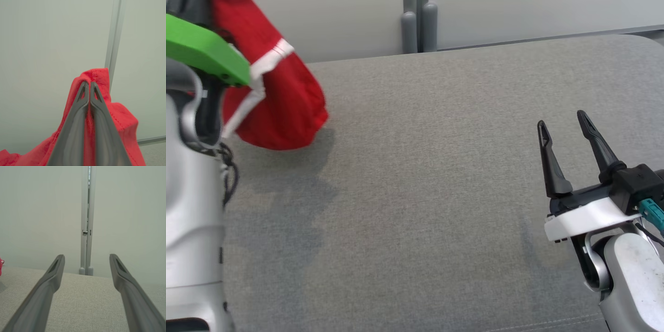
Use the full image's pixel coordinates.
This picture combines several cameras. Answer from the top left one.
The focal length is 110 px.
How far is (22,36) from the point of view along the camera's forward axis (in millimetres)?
471

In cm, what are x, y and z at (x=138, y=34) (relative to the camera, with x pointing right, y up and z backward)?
(29.4, 25.9, -58.2)

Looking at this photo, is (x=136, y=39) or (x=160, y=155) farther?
(x=136, y=39)

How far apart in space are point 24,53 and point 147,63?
2.177 feet

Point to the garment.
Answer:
(120, 117)

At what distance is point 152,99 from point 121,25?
0.529 m

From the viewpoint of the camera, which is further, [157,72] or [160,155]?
[157,72]

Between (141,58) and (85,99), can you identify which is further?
(141,58)

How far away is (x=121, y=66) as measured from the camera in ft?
2.054

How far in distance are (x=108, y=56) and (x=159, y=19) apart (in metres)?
0.346

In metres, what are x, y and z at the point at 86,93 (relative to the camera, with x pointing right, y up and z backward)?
(0.003, -0.008, -0.087)

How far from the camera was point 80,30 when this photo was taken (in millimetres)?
512

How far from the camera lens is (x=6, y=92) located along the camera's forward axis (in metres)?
0.528

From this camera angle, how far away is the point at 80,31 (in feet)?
1.682

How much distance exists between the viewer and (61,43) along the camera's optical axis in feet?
1.682

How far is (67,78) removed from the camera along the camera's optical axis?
0.570m

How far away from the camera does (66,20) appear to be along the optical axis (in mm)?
485

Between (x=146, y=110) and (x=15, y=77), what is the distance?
0.816 m
